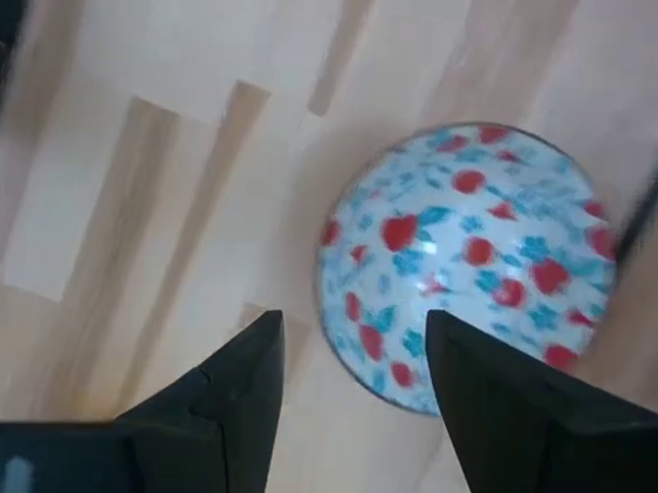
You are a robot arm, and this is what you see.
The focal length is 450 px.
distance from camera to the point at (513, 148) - 18 cm
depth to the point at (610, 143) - 23 cm
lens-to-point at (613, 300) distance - 25 cm
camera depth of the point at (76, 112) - 20 cm
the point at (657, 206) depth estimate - 24 cm
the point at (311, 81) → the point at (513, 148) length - 10 cm
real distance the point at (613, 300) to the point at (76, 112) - 29 cm
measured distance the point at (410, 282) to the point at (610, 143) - 12 cm
